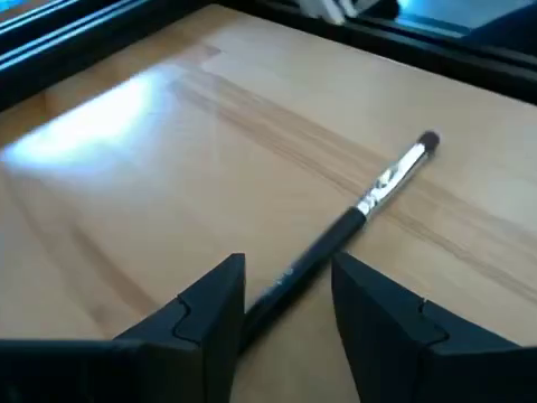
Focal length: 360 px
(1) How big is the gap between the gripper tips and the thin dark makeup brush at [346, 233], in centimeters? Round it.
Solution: About 3 cm from the thin dark makeup brush at [346, 233].
